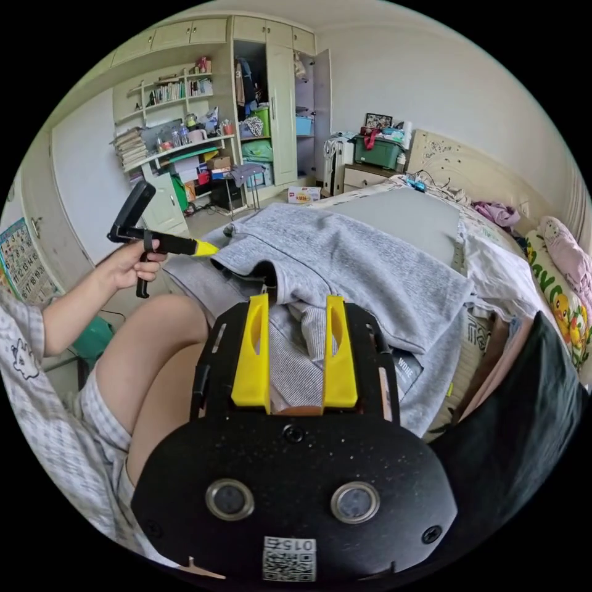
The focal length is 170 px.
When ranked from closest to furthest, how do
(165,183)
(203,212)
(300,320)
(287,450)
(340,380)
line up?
1. (287,450)
2. (340,380)
3. (300,320)
4. (165,183)
5. (203,212)

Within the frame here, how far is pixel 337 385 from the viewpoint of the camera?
6.3 cm

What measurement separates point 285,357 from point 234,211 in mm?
2230

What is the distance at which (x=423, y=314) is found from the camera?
259 mm

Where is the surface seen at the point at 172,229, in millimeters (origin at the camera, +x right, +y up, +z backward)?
(-1483, 844, -1663)

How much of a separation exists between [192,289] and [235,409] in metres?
0.332

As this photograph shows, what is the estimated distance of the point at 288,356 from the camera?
0.783 ft

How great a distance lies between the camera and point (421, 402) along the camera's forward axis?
0.178m

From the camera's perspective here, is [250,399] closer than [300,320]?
Yes

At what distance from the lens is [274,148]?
71.98 inches

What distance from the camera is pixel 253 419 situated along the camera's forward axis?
48 mm

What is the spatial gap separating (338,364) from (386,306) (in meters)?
0.237

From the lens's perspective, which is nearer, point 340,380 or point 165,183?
point 340,380

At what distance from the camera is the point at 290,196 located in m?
2.043

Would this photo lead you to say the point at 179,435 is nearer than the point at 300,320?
Yes

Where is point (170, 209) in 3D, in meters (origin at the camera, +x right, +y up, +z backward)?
(-1.438, 1.024, -1.516)

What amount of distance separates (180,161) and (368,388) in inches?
103.76

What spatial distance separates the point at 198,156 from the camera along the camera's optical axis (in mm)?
1575

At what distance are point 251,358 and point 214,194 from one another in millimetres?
2712

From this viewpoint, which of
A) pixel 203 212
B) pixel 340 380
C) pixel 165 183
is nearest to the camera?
pixel 340 380

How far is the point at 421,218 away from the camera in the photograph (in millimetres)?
645

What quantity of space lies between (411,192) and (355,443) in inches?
64.25

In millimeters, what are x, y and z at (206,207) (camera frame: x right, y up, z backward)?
(-1365, 1396, -2209)
